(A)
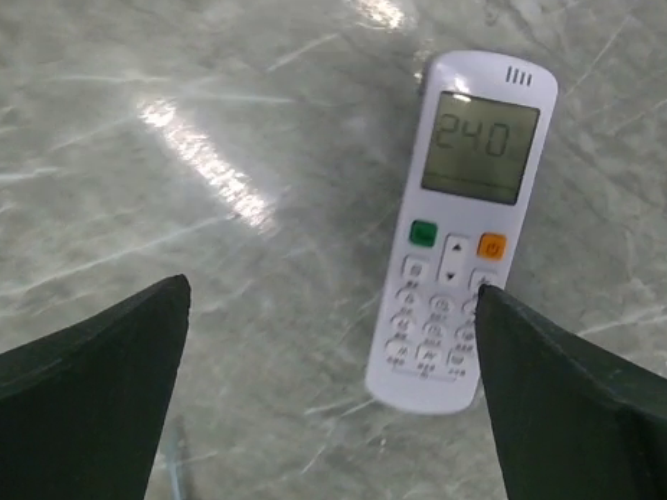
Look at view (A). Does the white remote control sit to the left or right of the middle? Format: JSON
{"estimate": "right"}
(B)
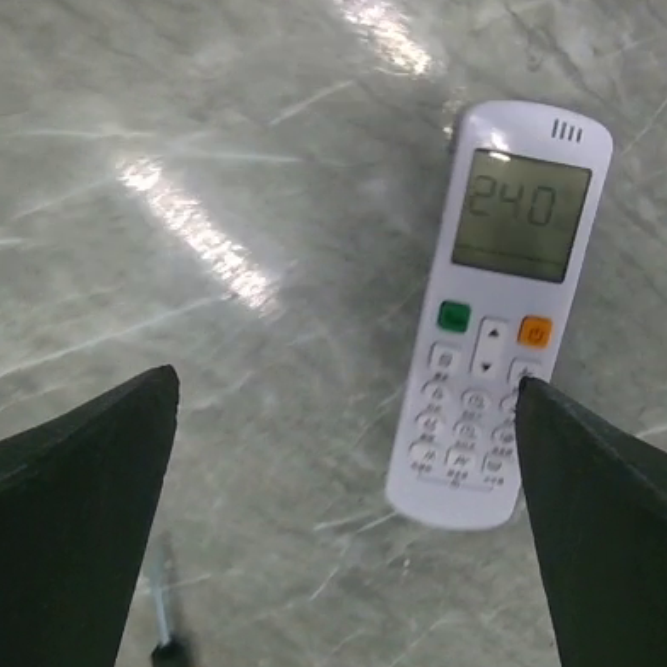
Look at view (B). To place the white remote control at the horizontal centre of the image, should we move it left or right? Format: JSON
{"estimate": "left"}
